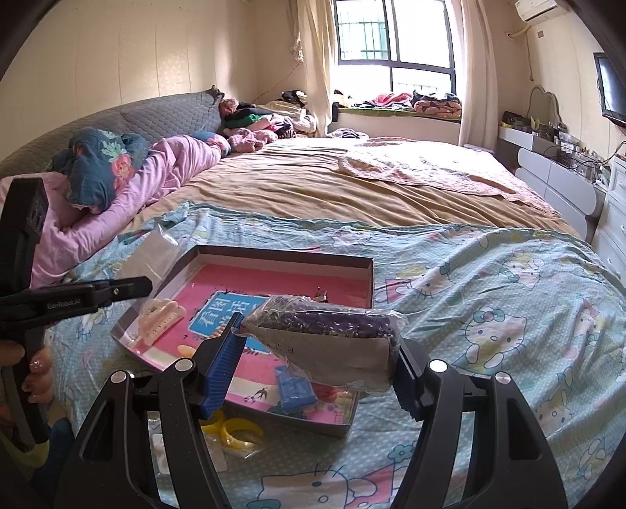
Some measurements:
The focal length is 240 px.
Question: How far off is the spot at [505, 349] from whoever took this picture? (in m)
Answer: The spot at [505, 349] sits about 0.194 meters away.

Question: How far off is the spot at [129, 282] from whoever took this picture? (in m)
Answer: The spot at [129, 282] sits about 0.155 meters away.

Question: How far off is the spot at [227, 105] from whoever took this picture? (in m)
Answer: The spot at [227, 105] sits about 1.812 meters away.

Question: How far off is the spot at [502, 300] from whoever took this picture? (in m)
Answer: The spot at [502, 300] sits about 0.249 meters away.

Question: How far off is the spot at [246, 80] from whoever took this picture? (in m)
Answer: The spot at [246, 80] sits about 2.244 meters away.

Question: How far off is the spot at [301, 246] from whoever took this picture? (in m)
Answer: The spot at [301, 246] sits about 0.432 meters away.

